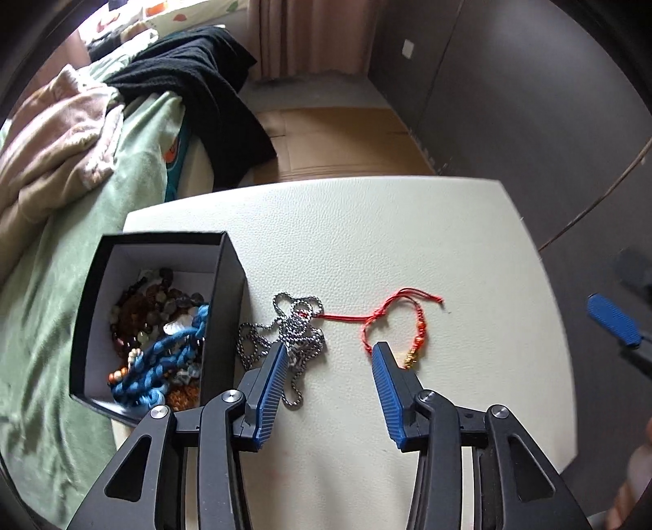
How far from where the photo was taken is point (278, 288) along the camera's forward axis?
6.88 inches

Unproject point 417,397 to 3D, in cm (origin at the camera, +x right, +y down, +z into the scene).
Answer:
(3.1, 3.9, 7.5)

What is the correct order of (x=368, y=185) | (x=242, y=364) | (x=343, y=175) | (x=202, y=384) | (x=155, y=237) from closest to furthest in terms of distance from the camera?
(x=202, y=384), (x=155, y=237), (x=242, y=364), (x=368, y=185), (x=343, y=175)

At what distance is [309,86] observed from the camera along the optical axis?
103.4cm

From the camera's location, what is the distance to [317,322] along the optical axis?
16.9 centimetres

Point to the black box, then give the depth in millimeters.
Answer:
(228, 286), 135 millimeters

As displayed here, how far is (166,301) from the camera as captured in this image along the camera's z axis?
14.1 cm

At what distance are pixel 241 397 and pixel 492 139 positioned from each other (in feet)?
2.639

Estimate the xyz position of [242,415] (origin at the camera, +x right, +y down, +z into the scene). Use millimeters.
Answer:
(-29, 45, 73)

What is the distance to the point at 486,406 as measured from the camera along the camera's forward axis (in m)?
0.150

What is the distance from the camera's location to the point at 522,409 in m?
0.148

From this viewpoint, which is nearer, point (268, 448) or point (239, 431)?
point (239, 431)

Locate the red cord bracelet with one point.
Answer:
(391, 327)

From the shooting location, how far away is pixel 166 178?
0.988 feet

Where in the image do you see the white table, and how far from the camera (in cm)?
(408, 228), 20.2 cm

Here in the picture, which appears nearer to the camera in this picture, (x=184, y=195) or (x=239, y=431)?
(x=239, y=431)

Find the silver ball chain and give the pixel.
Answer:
(294, 330)

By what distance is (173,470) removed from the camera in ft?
0.162

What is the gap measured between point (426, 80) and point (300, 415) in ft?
3.645

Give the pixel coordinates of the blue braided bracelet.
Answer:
[163, 362]

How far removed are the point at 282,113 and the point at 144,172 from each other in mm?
908

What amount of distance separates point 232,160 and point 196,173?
214 millimetres
